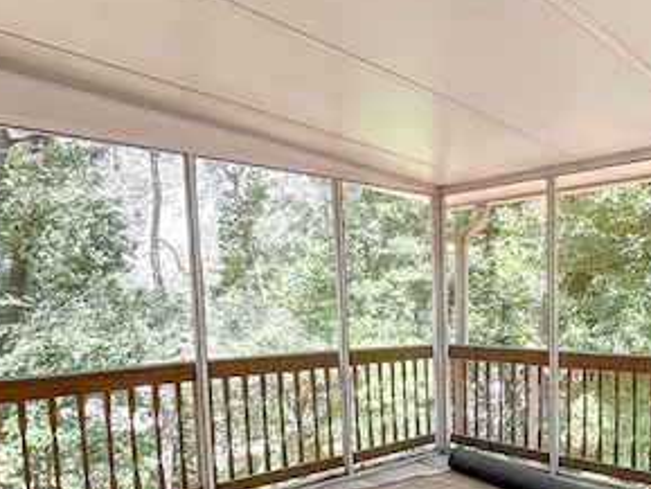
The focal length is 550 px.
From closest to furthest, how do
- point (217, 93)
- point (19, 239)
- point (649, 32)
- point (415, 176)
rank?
1. point (649, 32)
2. point (217, 93)
3. point (415, 176)
4. point (19, 239)

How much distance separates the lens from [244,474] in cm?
387

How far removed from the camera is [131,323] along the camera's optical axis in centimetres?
506

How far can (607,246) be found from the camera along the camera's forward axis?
6.02 meters

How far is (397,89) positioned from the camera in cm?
272

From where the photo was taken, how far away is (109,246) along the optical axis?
533 centimetres

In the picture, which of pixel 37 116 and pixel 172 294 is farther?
pixel 172 294

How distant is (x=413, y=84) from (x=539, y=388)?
2.85 metres

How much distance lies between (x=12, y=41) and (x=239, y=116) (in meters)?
1.03

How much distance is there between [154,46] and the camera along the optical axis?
2656mm

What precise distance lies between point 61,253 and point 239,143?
2361mm

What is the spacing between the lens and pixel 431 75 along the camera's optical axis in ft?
8.22

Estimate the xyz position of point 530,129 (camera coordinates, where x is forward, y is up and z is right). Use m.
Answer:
(3.08, 0.64, 1.18)

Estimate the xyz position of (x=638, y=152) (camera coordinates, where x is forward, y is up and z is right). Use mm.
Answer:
(3251, 599, 1991)

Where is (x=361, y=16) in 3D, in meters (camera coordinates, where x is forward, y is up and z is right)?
(2.08, 0.75, 0.17)

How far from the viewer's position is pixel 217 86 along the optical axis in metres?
3.06

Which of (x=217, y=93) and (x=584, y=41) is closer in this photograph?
(x=584, y=41)

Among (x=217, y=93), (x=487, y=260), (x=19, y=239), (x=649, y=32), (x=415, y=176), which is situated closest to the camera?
(x=649, y=32)

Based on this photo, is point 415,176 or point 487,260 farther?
point 487,260

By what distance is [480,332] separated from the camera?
726cm

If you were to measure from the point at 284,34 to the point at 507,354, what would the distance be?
122 inches

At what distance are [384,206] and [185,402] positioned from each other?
3642 millimetres

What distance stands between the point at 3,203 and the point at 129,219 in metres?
1.06
